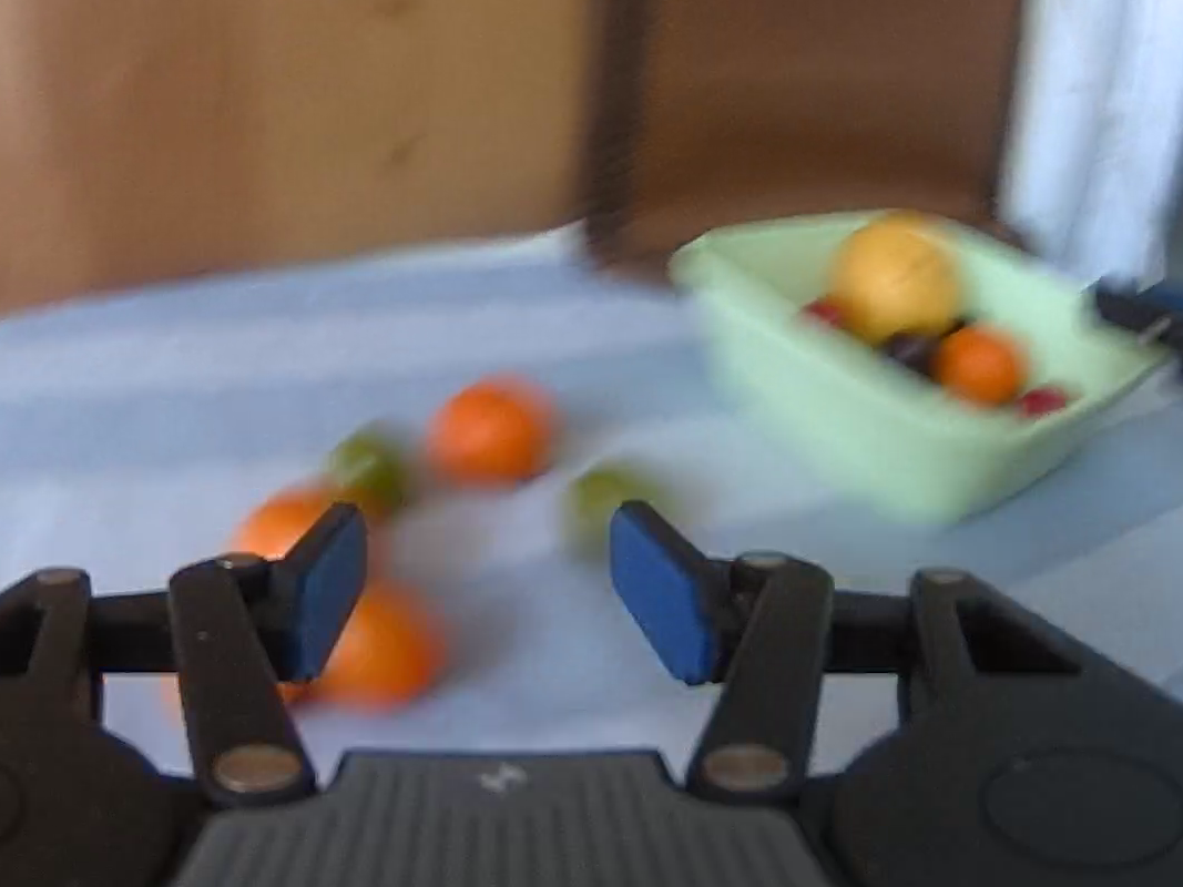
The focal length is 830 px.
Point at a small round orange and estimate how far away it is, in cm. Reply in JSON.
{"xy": [495, 429], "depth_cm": 26.2}
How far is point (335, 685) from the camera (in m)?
0.183
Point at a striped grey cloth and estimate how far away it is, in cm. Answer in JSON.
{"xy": [106, 459], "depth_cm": 27.1}
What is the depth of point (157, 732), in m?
0.173
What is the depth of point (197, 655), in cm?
7.6
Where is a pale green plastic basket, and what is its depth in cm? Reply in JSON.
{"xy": [926, 455], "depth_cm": 23.5}
